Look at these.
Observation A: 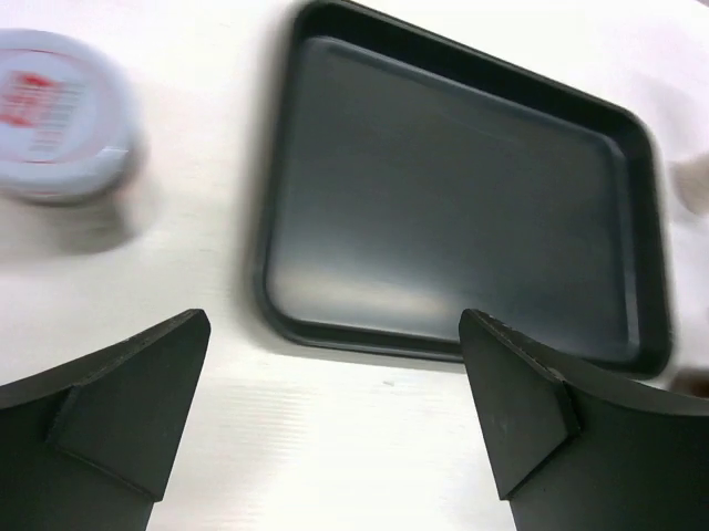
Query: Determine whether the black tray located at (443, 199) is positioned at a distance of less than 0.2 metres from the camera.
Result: Nope.
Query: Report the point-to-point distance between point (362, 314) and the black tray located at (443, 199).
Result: About 0.110 metres.
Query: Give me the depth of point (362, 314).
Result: About 0.281 metres.
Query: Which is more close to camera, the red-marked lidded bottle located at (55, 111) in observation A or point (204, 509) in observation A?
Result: The red-marked lidded bottle located at (55, 111) in observation A.
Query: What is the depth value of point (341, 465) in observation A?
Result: About 0.257 metres.
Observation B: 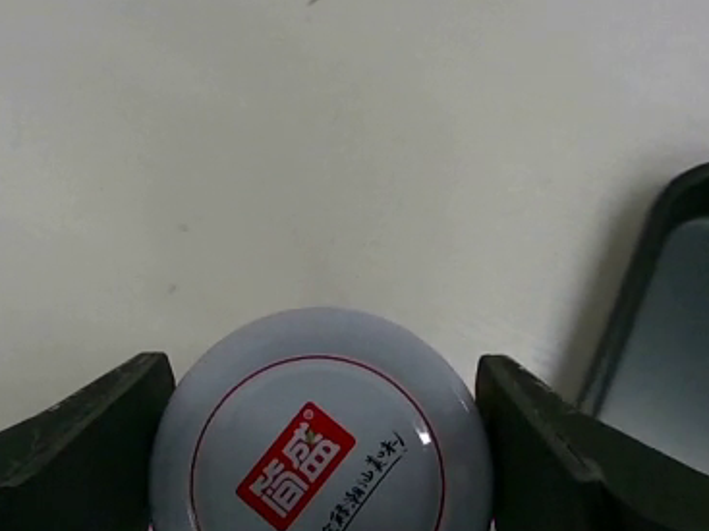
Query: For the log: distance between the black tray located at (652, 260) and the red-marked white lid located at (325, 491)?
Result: About 0.210 metres.
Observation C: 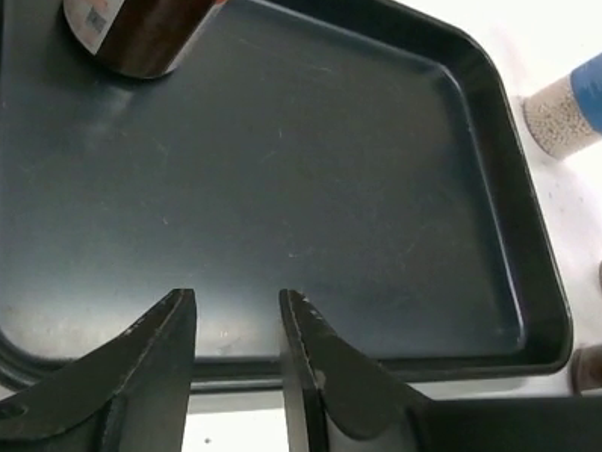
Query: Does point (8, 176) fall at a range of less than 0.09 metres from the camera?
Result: Nope.
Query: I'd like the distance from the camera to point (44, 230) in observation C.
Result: About 0.221 metres.
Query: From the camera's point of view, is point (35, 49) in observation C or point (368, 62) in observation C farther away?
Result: Point (368, 62) in observation C.
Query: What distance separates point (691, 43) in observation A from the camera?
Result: About 0.481 metres.
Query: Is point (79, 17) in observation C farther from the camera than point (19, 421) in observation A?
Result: Yep.
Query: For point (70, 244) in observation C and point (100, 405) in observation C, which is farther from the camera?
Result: Point (70, 244) in observation C.
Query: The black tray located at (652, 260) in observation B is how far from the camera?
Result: About 0.290 metres.
